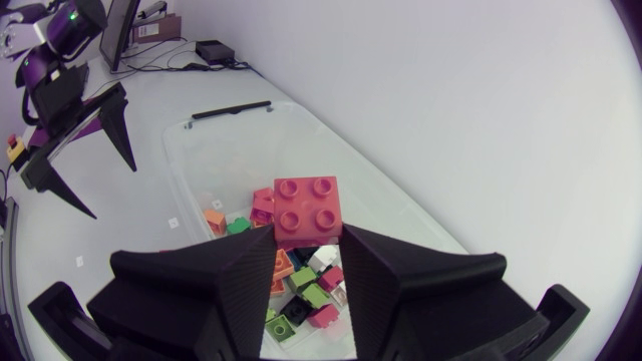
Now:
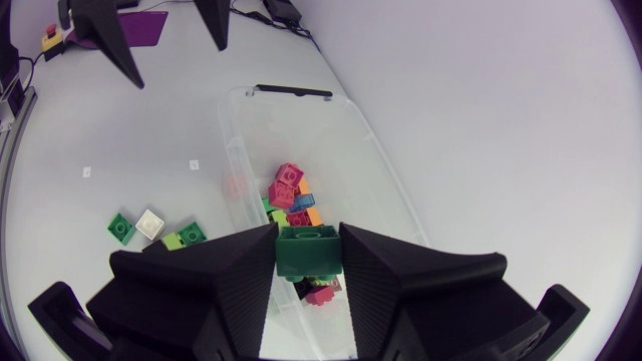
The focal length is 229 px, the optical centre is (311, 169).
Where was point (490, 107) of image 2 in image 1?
[436, 53]
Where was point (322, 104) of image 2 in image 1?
[266, 115]
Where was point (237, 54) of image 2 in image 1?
[184, 107]
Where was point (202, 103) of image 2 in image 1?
[164, 163]
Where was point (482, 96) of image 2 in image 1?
[423, 47]
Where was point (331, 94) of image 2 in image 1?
[270, 103]
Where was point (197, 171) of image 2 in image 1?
[178, 228]
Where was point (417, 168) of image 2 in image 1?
[394, 144]
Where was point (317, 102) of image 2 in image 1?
[260, 115]
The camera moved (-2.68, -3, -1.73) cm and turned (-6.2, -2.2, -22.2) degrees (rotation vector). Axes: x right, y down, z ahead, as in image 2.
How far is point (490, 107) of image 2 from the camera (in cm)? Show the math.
Same point in image 1: (436, 53)
Lens distortion: too large to triangulate
Estimated depth ≈ 35.6 cm
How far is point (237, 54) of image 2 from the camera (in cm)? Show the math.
Same point in image 1: (184, 107)
Lens distortion: too large to triangulate
Estimated depth ≈ 54.5 cm
